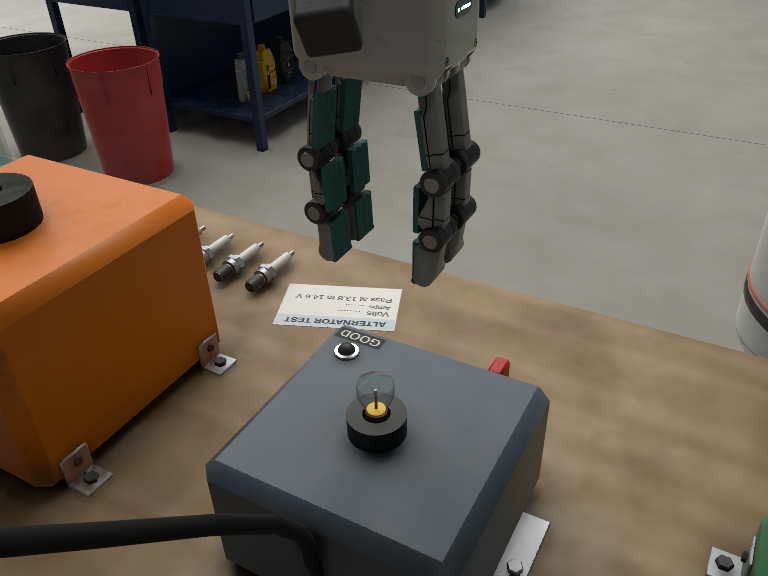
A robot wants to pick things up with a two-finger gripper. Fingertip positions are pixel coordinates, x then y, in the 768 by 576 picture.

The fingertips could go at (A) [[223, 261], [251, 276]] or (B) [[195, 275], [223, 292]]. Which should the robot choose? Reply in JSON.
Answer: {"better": "A", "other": "slips"}

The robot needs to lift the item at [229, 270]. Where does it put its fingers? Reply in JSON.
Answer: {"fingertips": [[238, 250], [268, 263]]}

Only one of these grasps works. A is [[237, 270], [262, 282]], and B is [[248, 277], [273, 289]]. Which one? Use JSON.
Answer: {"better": "B", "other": "finger_hits_object"}

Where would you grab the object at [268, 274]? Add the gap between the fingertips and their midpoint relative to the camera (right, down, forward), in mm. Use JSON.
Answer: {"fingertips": [[249, 271], [283, 289]], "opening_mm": 57, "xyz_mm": [-132, -8, 802]}

